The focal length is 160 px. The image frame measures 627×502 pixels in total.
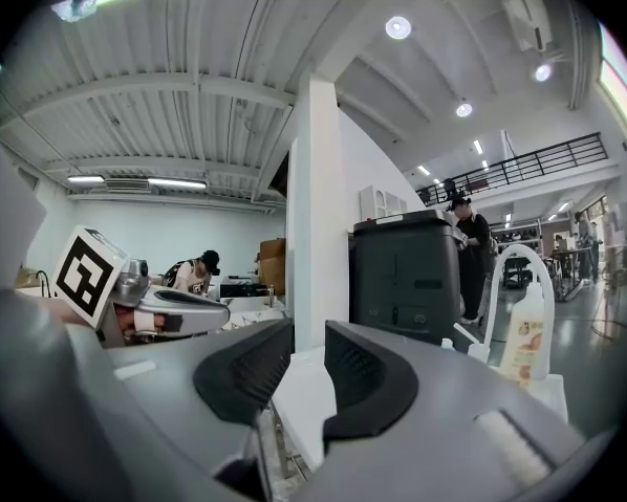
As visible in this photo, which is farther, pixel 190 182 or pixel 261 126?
pixel 190 182

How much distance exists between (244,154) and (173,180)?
1435 millimetres

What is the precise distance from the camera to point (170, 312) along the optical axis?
0.12m

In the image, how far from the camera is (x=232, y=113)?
1.40 m

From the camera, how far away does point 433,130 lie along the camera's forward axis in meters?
3.55

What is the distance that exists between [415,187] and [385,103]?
10.164 feet

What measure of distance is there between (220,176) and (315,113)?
286.9 cm

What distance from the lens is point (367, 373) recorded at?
69 mm

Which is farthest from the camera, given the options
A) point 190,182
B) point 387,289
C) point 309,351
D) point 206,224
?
point 206,224

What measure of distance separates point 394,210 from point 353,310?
1.99 m

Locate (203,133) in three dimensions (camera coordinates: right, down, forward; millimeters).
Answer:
(-1539, -1643, 1609)

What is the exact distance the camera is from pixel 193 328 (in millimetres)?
134

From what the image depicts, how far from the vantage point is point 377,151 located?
2585 mm

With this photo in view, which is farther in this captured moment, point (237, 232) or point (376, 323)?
point (237, 232)

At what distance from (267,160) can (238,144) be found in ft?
1.85

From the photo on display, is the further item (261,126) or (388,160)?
(388,160)

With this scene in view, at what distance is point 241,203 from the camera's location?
3.64 meters

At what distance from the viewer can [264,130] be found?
1.78 meters

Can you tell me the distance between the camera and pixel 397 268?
707 mm

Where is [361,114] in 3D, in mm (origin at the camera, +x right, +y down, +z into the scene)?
(1452, -4022, 3672)

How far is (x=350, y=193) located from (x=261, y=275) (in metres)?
1.59

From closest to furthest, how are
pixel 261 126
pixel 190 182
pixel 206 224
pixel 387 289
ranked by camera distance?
pixel 387 289 → pixel 261 126 → pixel 190 182 → pixel 206 224

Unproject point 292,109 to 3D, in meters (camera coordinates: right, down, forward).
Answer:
(-0.209, -1.426, 1.246)
